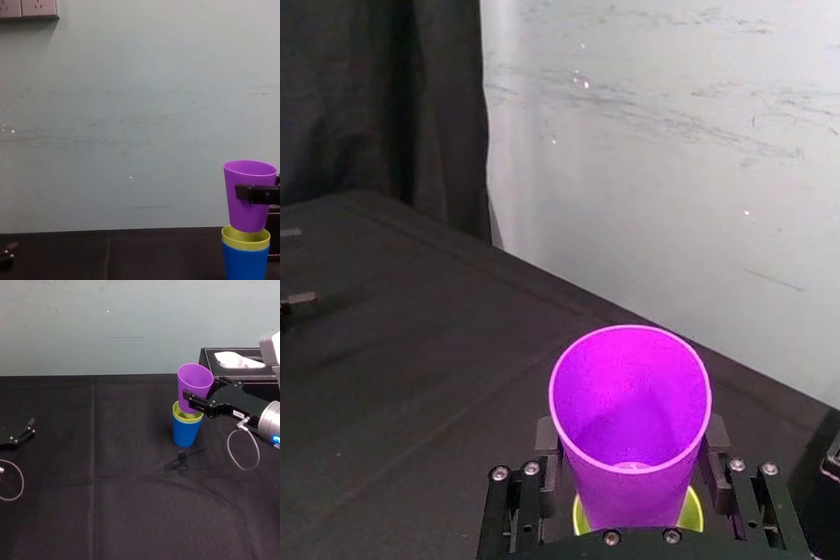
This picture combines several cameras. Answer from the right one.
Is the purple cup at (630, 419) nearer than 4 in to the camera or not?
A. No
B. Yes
A. No
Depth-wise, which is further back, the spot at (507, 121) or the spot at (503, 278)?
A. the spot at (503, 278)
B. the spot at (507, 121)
B. the spot at (507, 121)
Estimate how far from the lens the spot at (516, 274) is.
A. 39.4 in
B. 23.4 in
B. 23.4 in
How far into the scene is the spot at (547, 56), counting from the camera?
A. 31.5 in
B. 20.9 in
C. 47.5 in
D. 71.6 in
A. 31.5 in
